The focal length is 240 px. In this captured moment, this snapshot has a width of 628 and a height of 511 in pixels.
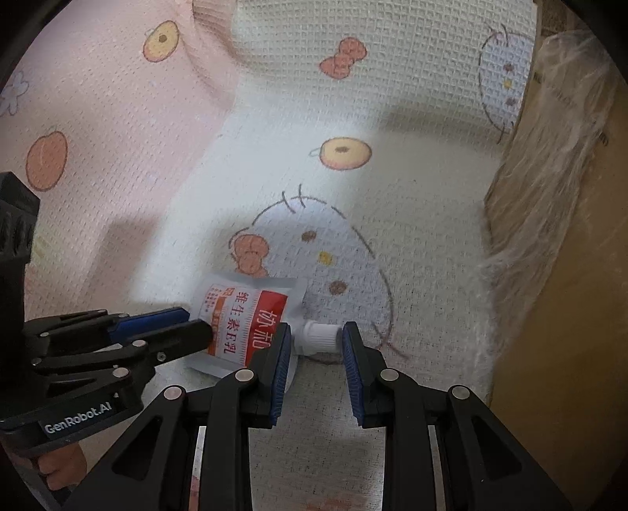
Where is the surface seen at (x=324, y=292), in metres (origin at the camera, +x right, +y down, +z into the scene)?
(0.005, 0.015, 0.132)

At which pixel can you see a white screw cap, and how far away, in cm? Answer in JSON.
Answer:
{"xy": [319, 335], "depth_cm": 11.6}

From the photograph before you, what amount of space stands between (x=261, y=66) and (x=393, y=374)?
34.3 centimetres

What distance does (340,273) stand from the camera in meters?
0.136

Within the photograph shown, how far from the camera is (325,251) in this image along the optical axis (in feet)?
0.477

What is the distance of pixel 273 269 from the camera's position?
0.145m

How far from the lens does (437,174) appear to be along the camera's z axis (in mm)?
167

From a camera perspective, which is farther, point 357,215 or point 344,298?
point 357,215

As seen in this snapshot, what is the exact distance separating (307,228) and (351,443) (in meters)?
0.131

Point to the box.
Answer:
[557,295]

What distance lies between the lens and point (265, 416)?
0.061 meters

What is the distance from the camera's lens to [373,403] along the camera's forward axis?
0.220ft

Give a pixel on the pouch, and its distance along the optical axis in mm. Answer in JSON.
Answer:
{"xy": [243, 318], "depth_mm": 121}

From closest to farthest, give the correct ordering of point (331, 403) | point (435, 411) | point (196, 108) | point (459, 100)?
point (435, 411), point (331, 403), point (459, 100), point (196, 108)

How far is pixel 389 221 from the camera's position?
0.150 metres

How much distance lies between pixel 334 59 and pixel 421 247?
235mm

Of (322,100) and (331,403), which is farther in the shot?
(322,100)

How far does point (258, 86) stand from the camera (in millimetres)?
245

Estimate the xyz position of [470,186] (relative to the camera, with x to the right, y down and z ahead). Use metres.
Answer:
(0.124, -0.062, 0.155)

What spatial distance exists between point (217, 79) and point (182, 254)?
235 mm
